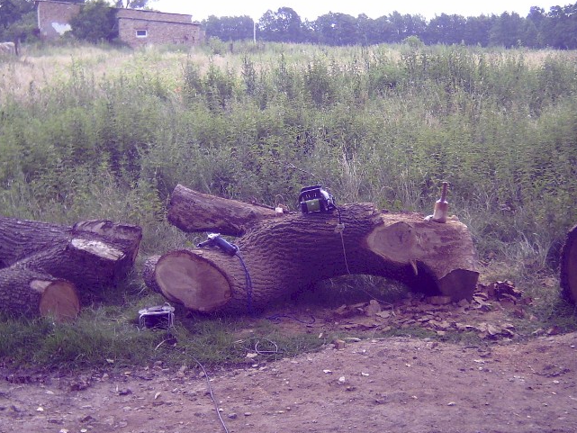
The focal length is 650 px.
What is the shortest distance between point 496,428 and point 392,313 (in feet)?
7.27

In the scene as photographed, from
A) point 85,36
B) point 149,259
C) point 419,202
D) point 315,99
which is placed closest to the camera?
point 149,259

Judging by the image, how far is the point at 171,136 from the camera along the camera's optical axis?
9347 mm

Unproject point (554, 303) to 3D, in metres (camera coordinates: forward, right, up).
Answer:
(5.79, 2.41, -0.79)

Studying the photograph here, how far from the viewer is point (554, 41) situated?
556 inches

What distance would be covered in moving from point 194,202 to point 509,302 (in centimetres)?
321

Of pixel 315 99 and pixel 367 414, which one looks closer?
pixel 367 414

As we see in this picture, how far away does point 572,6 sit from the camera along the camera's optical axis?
534 inches

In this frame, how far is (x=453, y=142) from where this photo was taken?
860 cm

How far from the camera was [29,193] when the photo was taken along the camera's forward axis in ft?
28.4

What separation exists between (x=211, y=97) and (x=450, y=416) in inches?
373

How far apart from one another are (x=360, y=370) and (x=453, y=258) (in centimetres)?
173

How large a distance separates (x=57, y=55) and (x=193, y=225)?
63.6 ft

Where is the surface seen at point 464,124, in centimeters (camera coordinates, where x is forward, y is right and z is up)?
(937, 254, 133)

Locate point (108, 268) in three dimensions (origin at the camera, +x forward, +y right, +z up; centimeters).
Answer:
(623, -171, -50)

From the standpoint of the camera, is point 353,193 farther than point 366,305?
Yes

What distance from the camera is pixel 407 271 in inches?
230

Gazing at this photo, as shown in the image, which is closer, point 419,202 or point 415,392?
point 415,392

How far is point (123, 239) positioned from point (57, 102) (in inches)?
249

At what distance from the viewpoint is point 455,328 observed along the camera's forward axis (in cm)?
540

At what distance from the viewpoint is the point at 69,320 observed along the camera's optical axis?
18.8 feet

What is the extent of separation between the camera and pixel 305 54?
19.0 m

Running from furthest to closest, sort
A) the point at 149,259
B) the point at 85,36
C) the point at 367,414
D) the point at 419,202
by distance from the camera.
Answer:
the point at 85,36 → the point at 419,202 → the point at 149,259 → the point at 367,414
